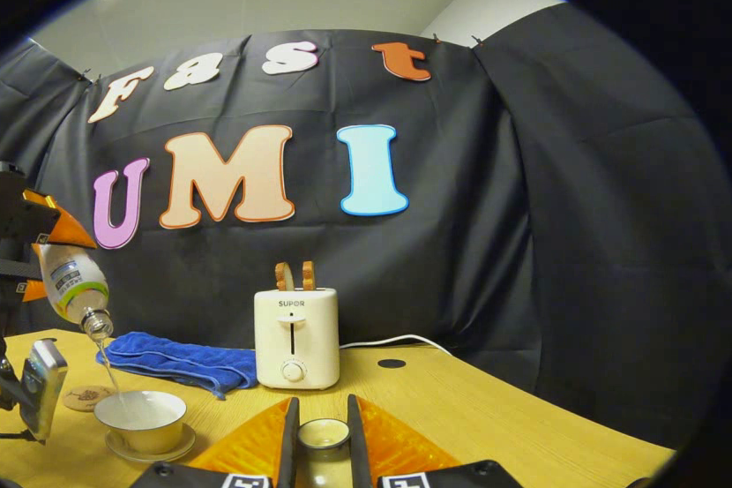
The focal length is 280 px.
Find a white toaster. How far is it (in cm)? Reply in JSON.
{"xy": [295, 313], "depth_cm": 41.6}
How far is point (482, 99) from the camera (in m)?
0.698
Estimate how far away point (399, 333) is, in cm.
75.8
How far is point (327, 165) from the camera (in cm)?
79.6
